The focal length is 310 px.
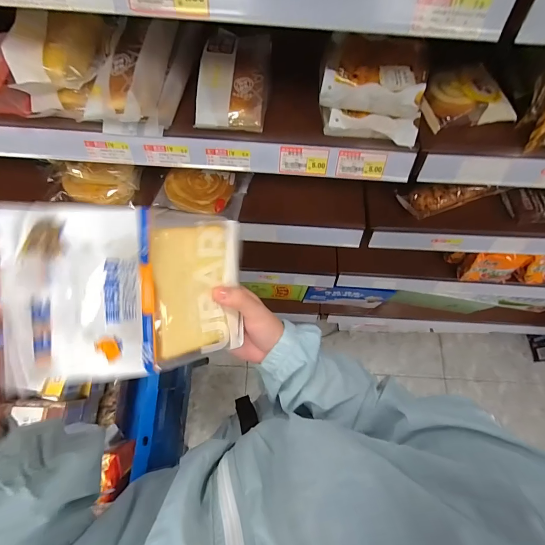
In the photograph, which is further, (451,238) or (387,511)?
(451,238)

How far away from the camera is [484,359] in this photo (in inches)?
55.50

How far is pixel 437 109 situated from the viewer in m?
0.444

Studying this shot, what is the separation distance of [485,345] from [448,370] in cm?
21.8

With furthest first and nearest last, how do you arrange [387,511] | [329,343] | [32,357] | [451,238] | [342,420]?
[329,343] > [451,238] > [342,420] > [32,357] > [387,511]

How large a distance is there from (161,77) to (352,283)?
772mm

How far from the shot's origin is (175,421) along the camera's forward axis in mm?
532

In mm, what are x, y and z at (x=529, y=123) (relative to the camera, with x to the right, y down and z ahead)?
(370, -214, 453)

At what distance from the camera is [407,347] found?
1.341 meters

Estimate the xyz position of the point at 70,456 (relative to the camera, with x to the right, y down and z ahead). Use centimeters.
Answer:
(-15.1, 13.8, 23.5)

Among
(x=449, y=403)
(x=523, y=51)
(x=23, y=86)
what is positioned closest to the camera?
(x=449, y=403)

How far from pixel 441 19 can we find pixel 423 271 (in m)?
0.822

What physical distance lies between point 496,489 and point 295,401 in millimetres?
190

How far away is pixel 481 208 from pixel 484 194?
0.034 meters

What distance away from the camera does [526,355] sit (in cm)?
137.3

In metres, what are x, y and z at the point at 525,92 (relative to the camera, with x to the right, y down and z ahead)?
(0.363, -0.257, 0.450)

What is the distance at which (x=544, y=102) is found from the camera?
430mm

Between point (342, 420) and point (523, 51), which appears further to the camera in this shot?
point (523, 51)

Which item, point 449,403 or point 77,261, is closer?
point 77,261

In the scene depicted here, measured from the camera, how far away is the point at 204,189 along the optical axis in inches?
25.27

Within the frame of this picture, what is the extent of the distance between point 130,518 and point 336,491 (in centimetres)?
20.6

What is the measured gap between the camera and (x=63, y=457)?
231mm

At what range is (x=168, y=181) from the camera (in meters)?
0.648
